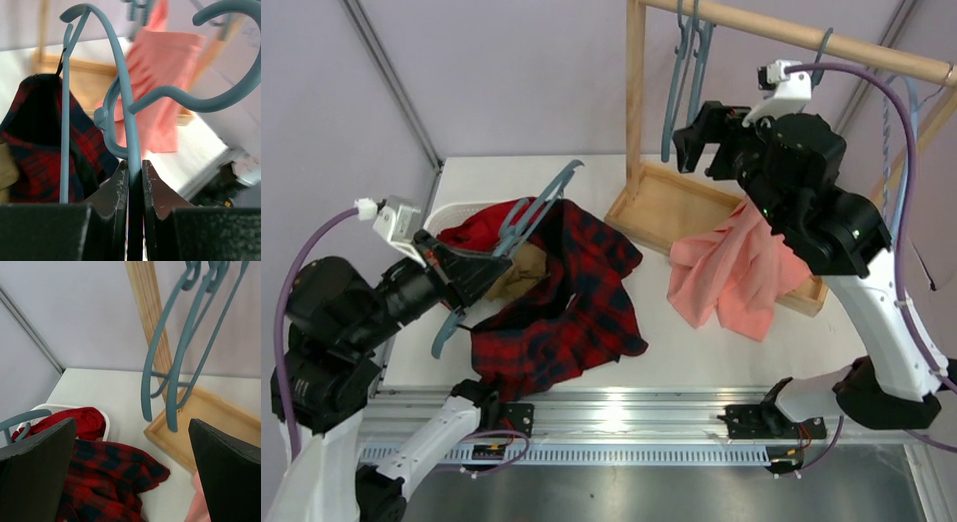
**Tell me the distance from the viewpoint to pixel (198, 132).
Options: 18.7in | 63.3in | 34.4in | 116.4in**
34.4in

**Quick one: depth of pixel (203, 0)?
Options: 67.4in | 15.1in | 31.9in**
31.9in

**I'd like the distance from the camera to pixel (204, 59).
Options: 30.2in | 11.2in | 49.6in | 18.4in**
30.2in

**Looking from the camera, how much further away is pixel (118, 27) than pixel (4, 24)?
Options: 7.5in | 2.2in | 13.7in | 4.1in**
13.7in

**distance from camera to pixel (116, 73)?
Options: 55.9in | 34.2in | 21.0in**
34.2in

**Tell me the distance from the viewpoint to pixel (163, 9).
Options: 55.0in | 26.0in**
26.0in

